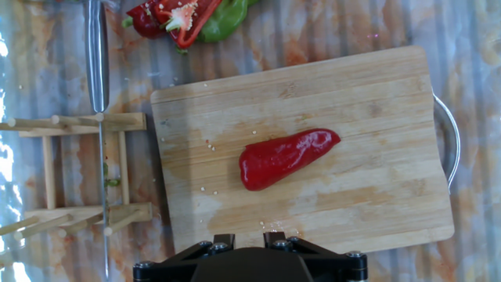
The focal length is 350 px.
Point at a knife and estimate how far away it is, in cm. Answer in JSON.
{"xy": [97, 54], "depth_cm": 36.3}
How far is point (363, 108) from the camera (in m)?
0.428
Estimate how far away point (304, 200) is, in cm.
43.1
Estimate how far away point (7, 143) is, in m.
0.462
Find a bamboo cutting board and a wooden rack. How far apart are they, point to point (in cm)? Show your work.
Bamboo cutting board: pixel (360, 93), depth ≈ 42.8 cm
Wooden rack: pixel (78, 172), depth ≈ 45.8 cm
Offset in the image plane ≈ 36.8 cm
Depth offset = 45.8 - 42.8 = 3.0 cm
Straight-line distance = √(offset in the image plane² + depth offset²) = √(36.8² + 3.0²) = 36.9 cm
